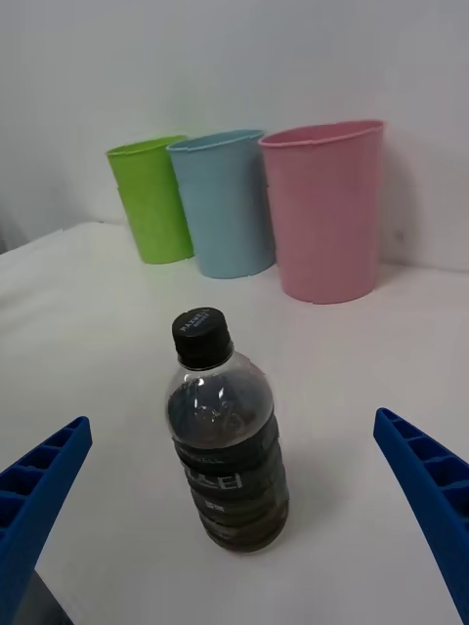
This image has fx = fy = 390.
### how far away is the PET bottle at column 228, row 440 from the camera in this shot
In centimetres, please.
21.5 centimetres.

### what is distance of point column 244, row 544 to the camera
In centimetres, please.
26.6 centimetres.

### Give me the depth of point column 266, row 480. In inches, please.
9.6 inches.

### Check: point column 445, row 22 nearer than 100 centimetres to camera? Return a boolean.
True

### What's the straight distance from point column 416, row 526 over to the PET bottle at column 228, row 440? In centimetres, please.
16.8 centimetres.

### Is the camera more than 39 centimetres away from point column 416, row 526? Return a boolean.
False

